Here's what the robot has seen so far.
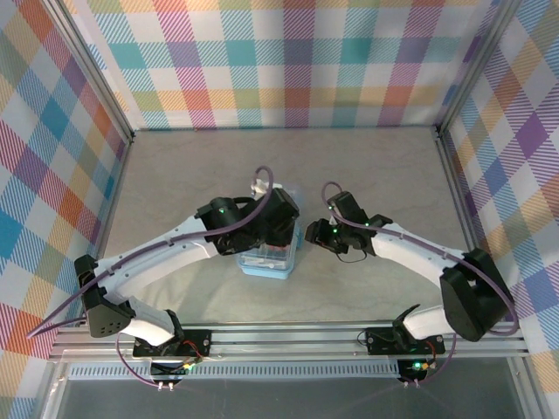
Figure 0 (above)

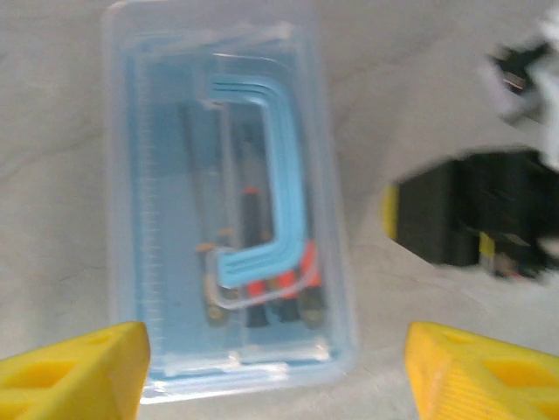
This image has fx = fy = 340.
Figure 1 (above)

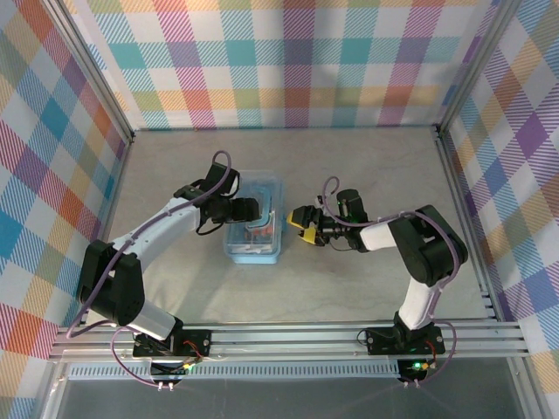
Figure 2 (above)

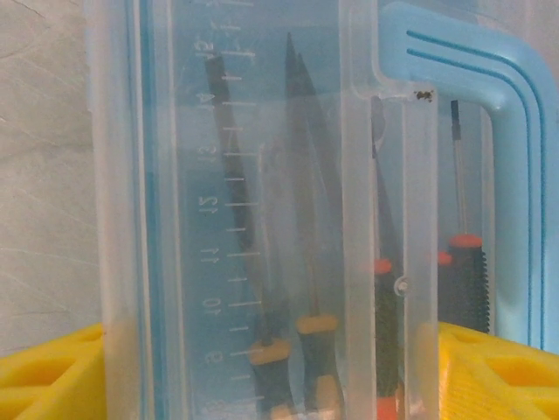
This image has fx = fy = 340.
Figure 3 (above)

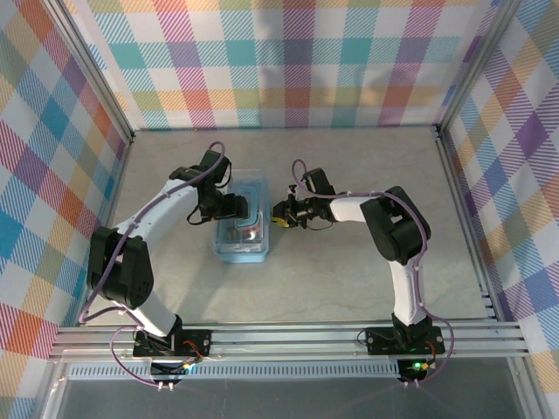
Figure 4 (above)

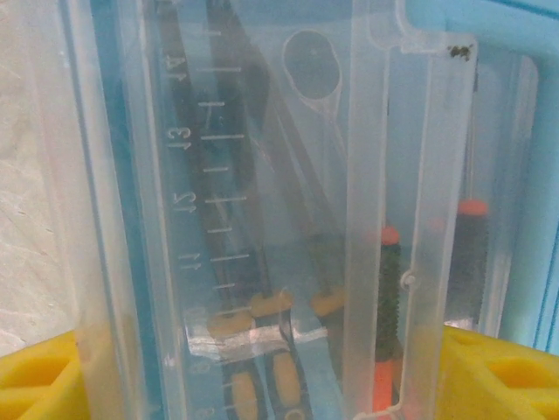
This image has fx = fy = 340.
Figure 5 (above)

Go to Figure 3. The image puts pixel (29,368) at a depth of 70 mm.
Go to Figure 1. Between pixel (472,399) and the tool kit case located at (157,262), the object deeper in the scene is the tool kit case located at (157,262).
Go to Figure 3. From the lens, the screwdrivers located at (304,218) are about 96 mm away.
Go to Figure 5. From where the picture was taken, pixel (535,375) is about 68 mm away.
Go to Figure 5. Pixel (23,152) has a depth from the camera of 149 mm.
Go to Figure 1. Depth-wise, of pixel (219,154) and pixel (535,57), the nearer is pixel (535,57).
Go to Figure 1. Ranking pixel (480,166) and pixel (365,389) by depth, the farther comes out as pixel (365,389).
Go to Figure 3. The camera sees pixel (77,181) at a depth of 165 mm.
